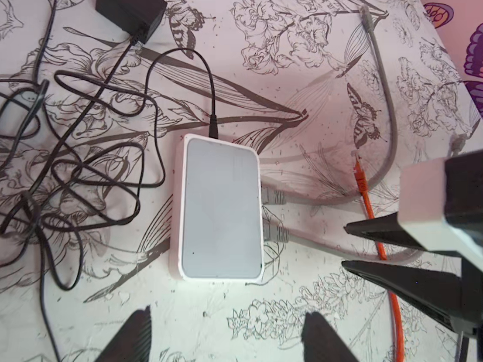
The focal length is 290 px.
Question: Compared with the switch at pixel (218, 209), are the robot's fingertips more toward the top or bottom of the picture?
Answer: bottom

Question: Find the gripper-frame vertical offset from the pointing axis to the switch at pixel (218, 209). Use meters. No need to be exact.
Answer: 0.04 m down

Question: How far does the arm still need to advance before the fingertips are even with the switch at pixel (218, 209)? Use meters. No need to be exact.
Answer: approx. 0.13 m

